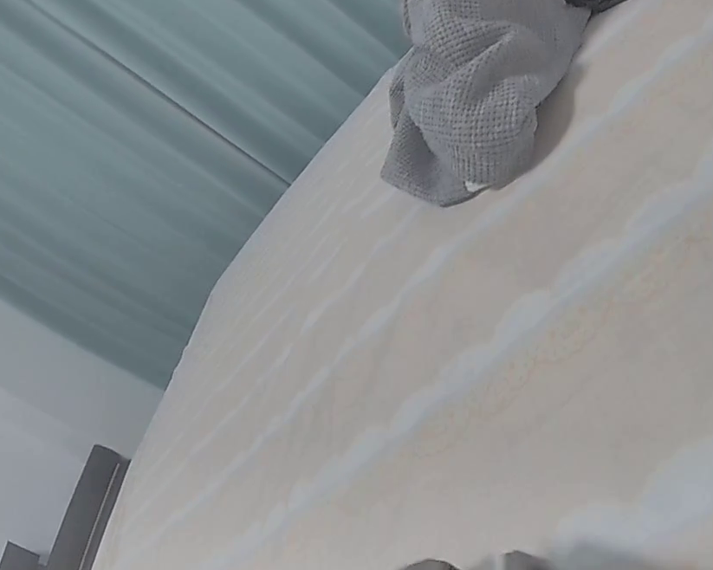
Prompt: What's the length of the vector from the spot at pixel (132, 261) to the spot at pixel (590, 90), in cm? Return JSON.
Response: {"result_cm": 213.2}

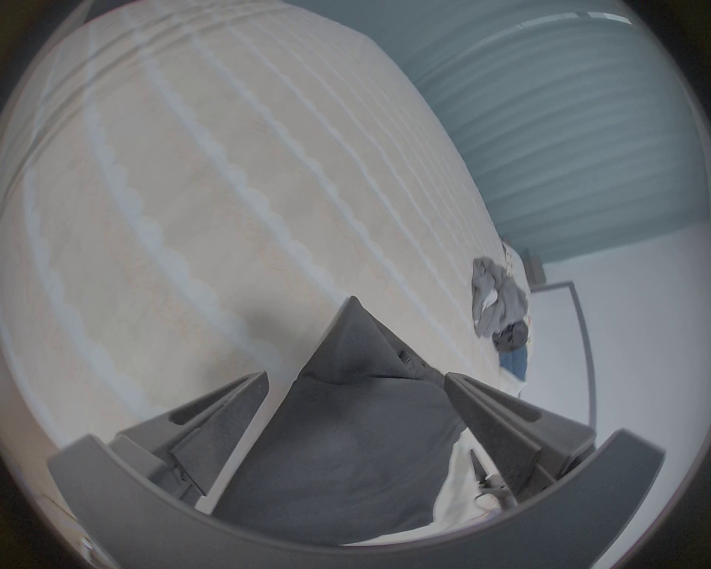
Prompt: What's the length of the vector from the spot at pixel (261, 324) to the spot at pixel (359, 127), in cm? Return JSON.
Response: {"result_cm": 30.7}

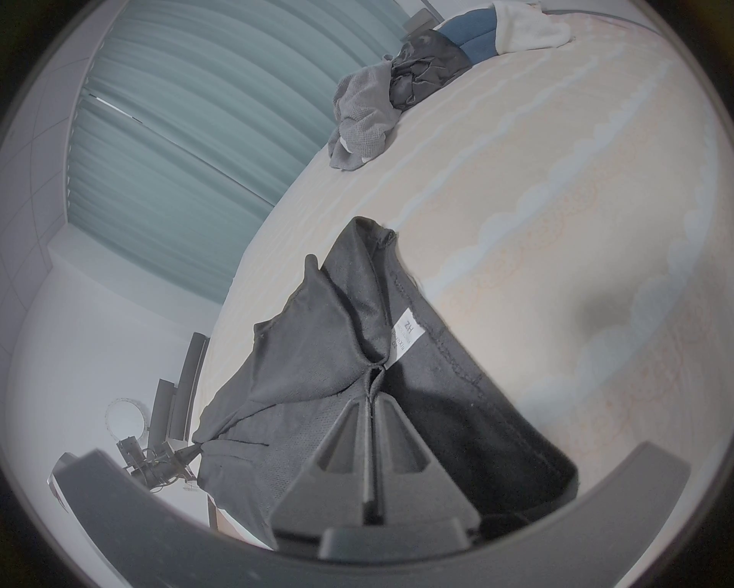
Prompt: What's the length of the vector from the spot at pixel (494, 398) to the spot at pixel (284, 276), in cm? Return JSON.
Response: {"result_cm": 30.7}

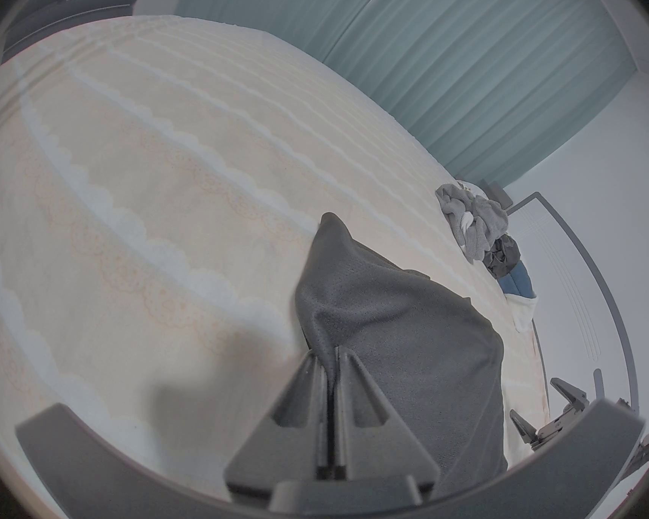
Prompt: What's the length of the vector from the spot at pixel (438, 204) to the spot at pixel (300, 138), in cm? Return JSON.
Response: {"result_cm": 36.5}

